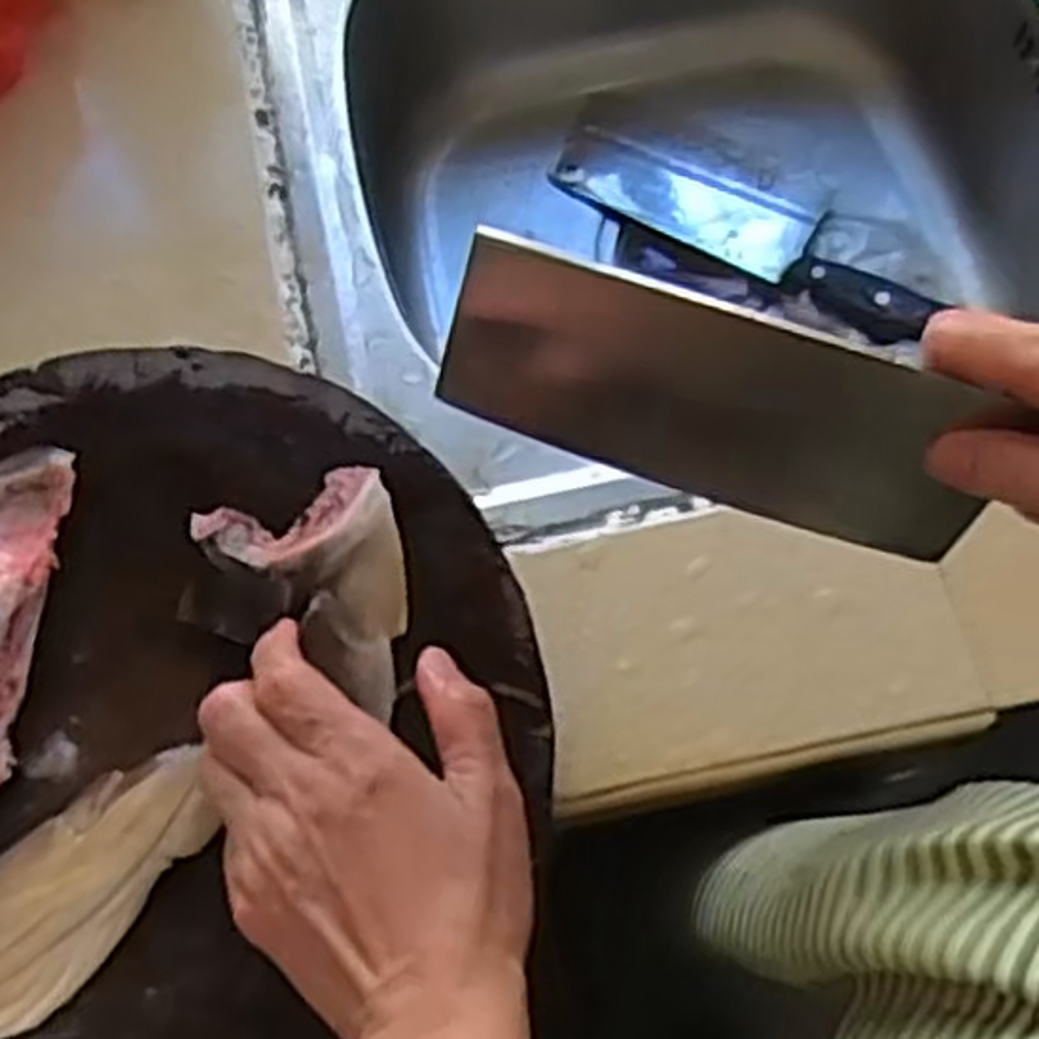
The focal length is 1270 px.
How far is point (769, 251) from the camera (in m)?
0.748
